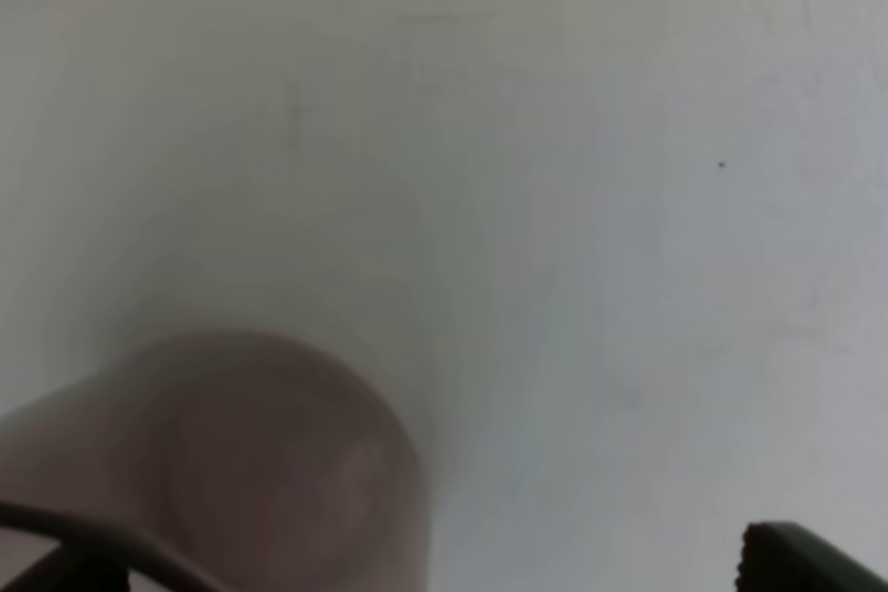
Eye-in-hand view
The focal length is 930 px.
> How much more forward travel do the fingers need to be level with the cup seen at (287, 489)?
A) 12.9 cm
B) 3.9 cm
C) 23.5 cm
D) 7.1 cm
B) 3.9 cm
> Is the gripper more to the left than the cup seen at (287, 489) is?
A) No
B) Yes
A) No
